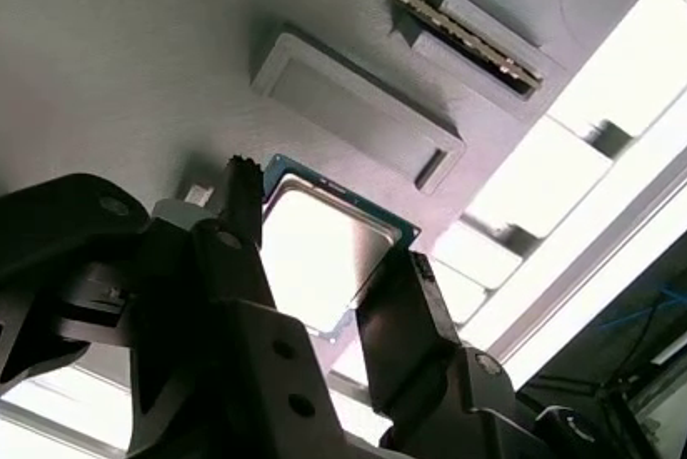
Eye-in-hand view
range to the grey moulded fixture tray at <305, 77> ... 16.8 cm
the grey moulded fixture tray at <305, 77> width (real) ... 1.7 cm
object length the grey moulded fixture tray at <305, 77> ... 5.8 cm
